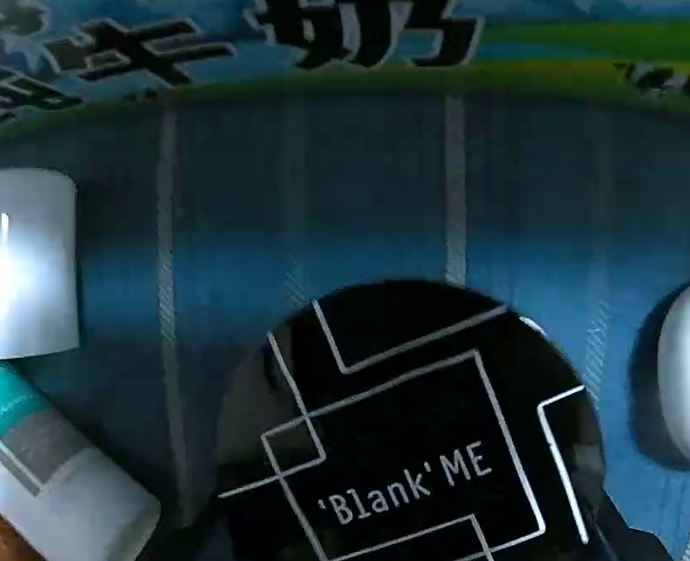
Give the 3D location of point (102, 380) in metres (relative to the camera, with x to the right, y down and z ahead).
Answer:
(-0.065, 0.024, 0.125)

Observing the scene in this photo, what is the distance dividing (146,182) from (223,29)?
58 mm

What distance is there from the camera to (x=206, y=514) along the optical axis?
0.312ft

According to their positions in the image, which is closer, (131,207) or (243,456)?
(243,456)

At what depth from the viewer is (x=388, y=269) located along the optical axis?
0.114 metres

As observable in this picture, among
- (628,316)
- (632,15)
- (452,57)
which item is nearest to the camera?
(632,15)

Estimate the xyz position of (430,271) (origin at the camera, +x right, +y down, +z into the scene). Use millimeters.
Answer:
(19, -2, 113)

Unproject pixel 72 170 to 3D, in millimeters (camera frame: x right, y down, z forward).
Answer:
(-75, -31, 125)

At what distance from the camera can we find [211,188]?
4.72 inches

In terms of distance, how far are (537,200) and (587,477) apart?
6.1 cm

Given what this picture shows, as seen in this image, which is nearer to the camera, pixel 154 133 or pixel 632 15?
pixel 632 15

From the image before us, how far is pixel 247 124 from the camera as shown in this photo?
11.7cm

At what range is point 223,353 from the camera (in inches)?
4.70

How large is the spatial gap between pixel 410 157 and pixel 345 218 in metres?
0.020

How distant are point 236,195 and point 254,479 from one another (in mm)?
64

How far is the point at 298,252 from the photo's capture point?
0.117 meters

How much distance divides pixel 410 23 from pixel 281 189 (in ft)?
0.177

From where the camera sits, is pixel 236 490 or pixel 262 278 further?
pixel 262 278

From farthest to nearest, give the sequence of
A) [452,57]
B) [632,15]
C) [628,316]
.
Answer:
1. [628,316]
2. [452,57]
3. [632,15]

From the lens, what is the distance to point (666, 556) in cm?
6.6

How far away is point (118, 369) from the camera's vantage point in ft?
0.407

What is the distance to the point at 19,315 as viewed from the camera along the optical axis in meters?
0.109

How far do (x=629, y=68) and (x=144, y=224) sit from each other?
0.368 ft
